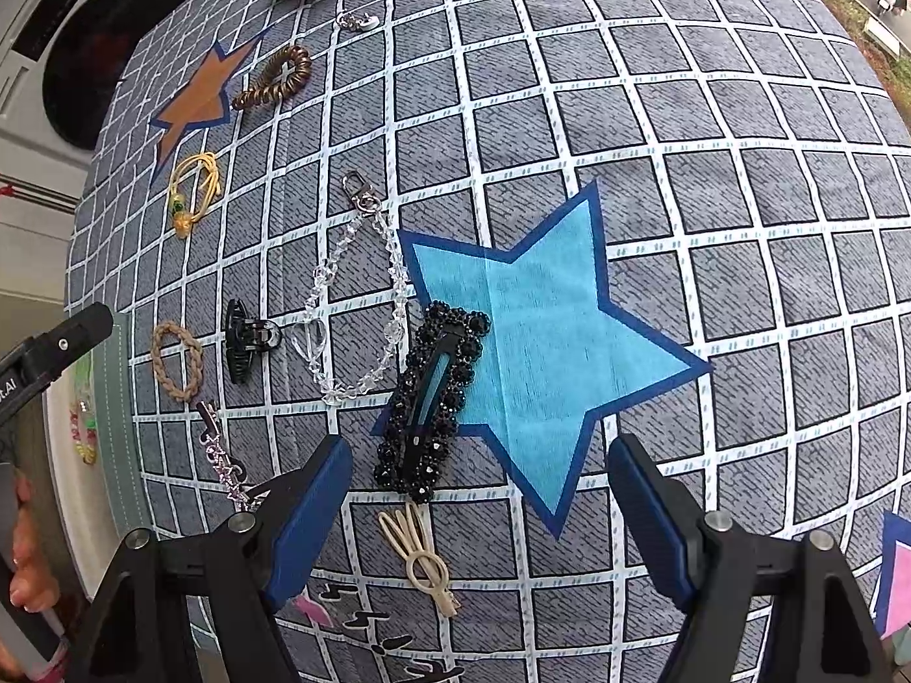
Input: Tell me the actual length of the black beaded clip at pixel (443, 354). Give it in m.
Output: Roughly 0.079 meters.
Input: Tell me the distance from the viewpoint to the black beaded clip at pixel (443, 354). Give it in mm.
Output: The camera is 157 millimeters from the black beaded clip at pixel (443, 354).
